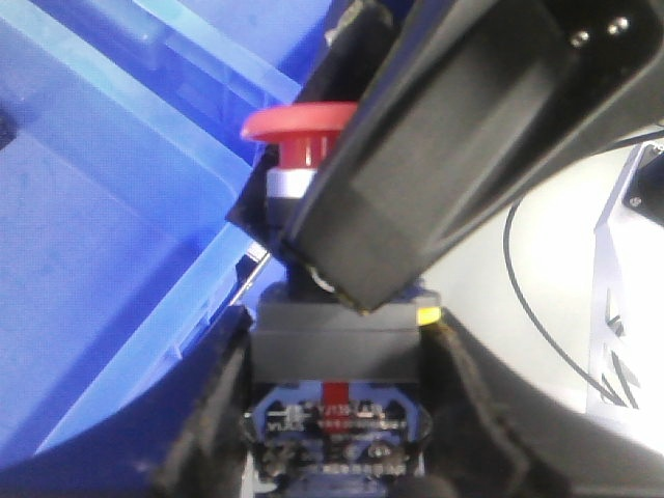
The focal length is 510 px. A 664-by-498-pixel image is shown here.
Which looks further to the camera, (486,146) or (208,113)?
(208,113)

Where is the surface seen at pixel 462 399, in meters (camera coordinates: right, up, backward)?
(0.020, -0.027, -0.081)

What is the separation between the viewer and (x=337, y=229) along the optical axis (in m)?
0.085

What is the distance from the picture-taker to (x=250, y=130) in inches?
3.76

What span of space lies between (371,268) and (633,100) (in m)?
0.051

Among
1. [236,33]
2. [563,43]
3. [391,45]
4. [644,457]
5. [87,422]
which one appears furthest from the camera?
[236,33]

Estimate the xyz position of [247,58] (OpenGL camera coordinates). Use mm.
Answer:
(-44, 86, -263)

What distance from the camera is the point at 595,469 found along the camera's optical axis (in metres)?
0.057

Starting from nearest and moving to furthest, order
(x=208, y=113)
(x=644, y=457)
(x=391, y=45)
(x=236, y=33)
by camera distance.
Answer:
(x=644, y=457) → (x=391, y=45) → (x=208, y=113) → (x=236, y=33)

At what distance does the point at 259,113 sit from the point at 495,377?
0.061 metres

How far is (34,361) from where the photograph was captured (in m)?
0.340

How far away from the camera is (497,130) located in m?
0.083

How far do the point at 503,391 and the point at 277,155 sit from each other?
6.7 centimetres

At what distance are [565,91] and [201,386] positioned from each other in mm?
75

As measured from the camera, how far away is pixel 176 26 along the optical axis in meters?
0.261

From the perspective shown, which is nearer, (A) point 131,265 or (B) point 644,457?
(B) point 644,457

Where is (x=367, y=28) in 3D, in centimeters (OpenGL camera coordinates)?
(0.8, 4.6, -12.0)

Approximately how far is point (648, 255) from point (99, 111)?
468 millimetres

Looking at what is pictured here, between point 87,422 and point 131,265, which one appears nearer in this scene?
point 87,422

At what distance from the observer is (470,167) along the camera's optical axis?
83 millimetres

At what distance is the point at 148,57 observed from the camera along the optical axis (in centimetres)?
29.9

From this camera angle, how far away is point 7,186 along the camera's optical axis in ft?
1.212

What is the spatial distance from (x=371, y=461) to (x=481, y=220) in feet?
0.160
